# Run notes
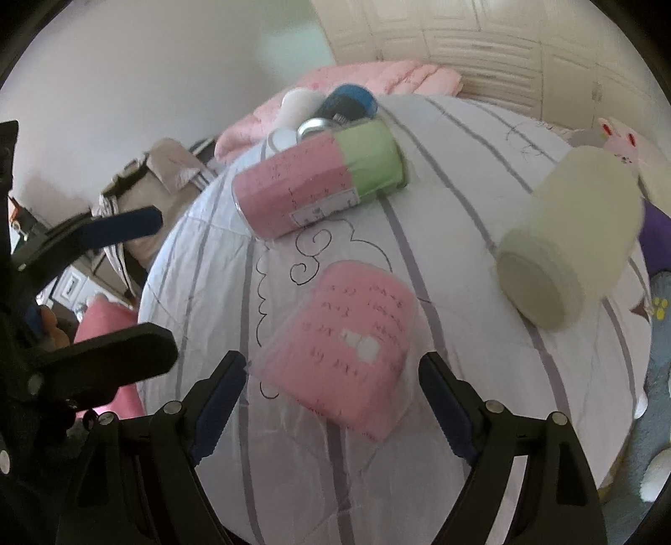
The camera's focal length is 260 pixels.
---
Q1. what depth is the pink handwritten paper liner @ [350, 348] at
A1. Approximately 9.3 cm.

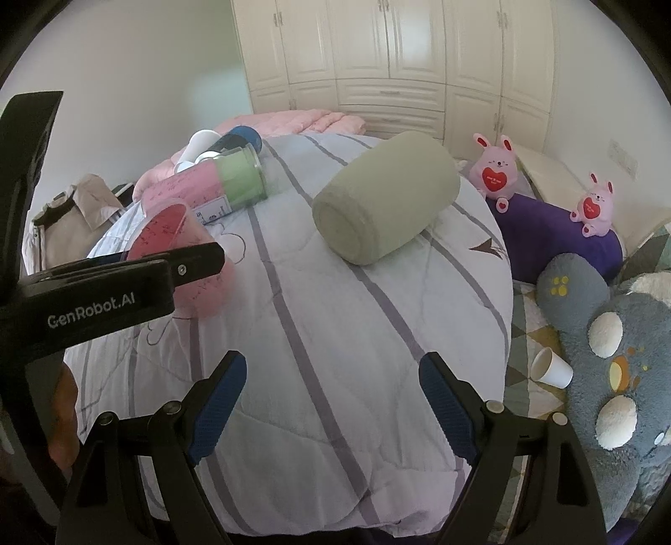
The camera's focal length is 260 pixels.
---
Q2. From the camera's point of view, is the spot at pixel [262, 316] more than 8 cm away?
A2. Yes.

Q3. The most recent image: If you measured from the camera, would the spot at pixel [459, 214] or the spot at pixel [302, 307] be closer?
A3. The spot at pixel [302, 307].

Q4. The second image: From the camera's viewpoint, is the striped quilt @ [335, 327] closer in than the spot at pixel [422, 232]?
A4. Yes.

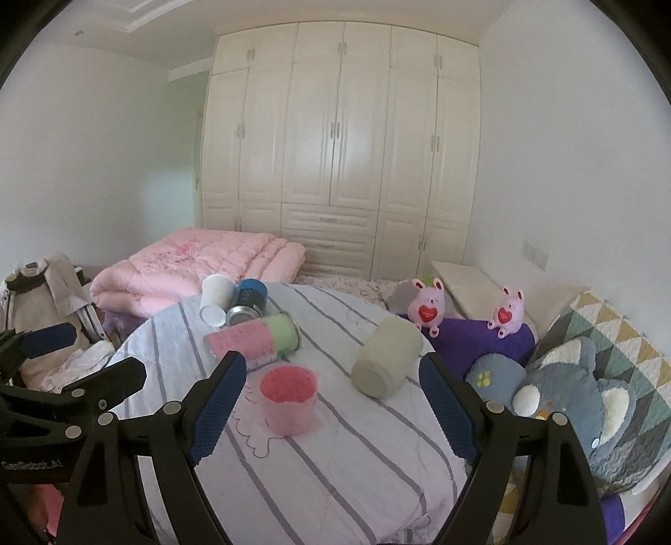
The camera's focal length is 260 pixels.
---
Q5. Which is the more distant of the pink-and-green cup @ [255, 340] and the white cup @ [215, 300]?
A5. The white cup.

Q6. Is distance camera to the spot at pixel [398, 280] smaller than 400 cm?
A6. Yes.

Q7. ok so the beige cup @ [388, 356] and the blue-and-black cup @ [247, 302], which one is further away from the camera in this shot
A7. The blue-and-black cup.

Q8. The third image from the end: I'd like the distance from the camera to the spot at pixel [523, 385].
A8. Approximately 10.1 cm.

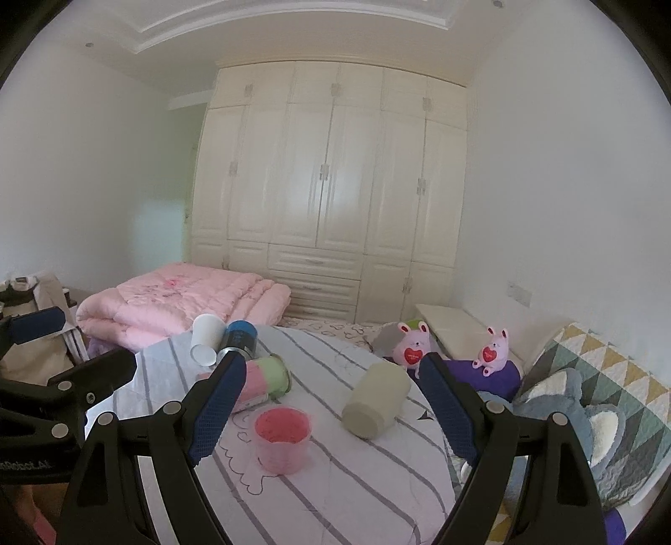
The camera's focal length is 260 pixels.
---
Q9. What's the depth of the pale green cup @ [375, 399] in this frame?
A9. Approximately 31.2 cm.

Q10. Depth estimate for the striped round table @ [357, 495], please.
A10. Approximately 21.5 cm.

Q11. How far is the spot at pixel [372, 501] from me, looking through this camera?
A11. Approximately 20.7 cm.

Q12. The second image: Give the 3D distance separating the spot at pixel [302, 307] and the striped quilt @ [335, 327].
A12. Approximately 2.7 cm.

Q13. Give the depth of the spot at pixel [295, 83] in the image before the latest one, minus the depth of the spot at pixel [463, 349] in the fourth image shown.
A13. 48.5 cm.

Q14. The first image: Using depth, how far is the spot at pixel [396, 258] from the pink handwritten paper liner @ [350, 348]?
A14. Approximately 9.6 cm.

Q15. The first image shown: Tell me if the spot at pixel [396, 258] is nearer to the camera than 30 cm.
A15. Yes.

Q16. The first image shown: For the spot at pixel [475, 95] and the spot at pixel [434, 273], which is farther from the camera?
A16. The spot at pixel [475, 95].

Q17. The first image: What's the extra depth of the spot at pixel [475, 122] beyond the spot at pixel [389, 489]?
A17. Approximately 12.9 cm.

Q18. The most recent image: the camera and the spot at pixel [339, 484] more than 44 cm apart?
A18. No.

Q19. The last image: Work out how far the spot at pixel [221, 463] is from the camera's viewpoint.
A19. Approximately 23.0 cm.

